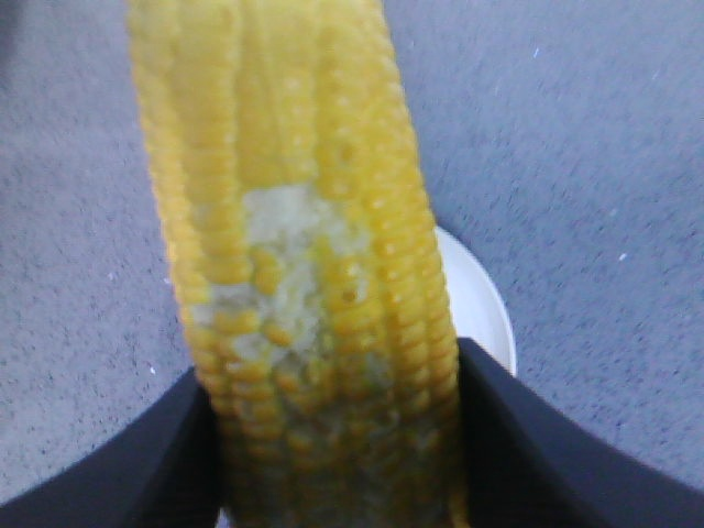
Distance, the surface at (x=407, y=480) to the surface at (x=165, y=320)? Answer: ~296mm
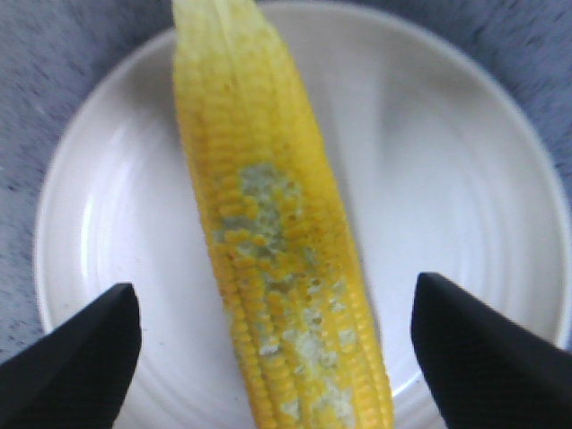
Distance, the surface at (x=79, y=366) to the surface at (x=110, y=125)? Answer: ~113mm
